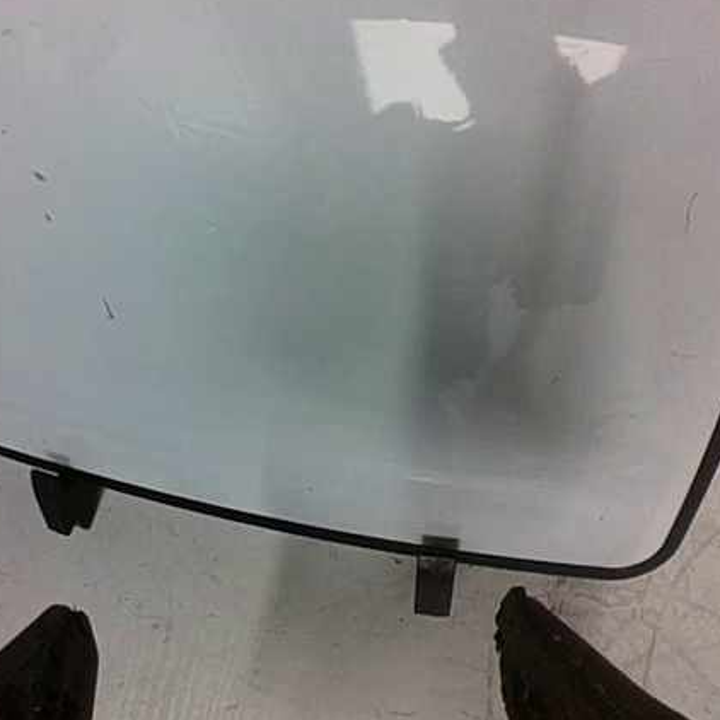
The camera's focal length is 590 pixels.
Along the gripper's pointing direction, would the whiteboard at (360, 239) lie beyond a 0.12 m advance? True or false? false
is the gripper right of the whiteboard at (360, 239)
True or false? false
